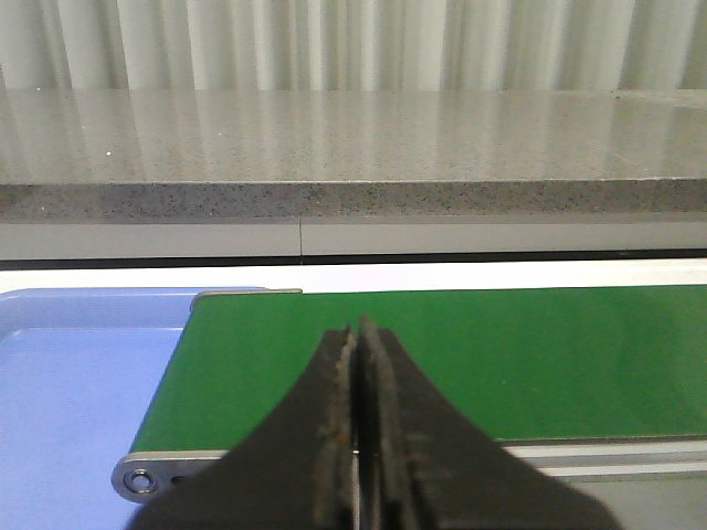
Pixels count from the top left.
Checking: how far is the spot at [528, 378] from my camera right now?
around 12.2 inches
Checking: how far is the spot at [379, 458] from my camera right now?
around 3.4 inches
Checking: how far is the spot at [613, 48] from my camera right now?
around 40.3 inches
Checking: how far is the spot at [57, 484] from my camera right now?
around 12.7 inches
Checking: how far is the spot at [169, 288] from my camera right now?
around 18.8 inches
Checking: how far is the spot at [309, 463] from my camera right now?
around 2.6 inches
